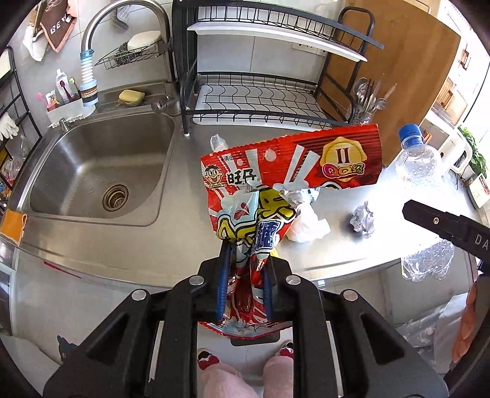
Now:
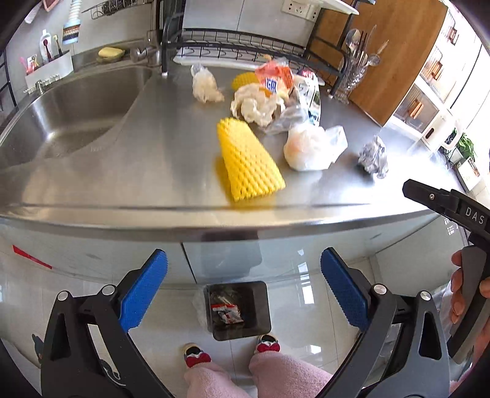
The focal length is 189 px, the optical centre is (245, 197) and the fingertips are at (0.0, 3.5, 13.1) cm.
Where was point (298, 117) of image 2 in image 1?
[299, 197]
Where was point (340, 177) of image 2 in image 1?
[331, 239]
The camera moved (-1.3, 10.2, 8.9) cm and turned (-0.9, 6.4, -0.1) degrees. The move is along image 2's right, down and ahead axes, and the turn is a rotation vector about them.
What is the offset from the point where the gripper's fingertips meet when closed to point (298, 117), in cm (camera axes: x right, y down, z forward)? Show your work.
In image 1: (299, 197)
Lens distortion: too large to triangulate
Depth ≈ 21.7 cm
Right of the camera ≈ 6.6 cm
Down from the camera ≈ -10.1 cm
From the fingertips = (right, down, depth) − fingertips = (6.6, -10.1, 21.7) − (0.0, 3.5, 13.1) = (6.6, -13.6, 8.6) cm
Would the fingertips close on that exact spot? no
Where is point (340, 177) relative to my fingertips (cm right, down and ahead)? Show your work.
In image 1: (331, 239)
Lens distortion: too large to triangulate
Depth ≈ 23.6 cm
Right of the camera ≈ 13.0 cm
Down from the camera ≈ -2.7 cm
From the fingertips = (right, down, depth) − fingertips = (13.0, -2.7, 23.6) − (0.0, 3.5, 13.1) = (13.0, -6.2, 10.5) cm
Would the fingertips close on that exact spot? no
